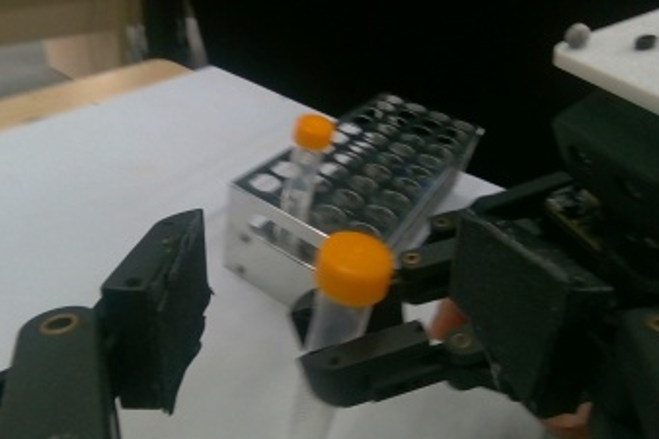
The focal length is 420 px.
**Would you mind estimating how wide the orange cap @ <353, 258> is?**
2.2 centimeters.

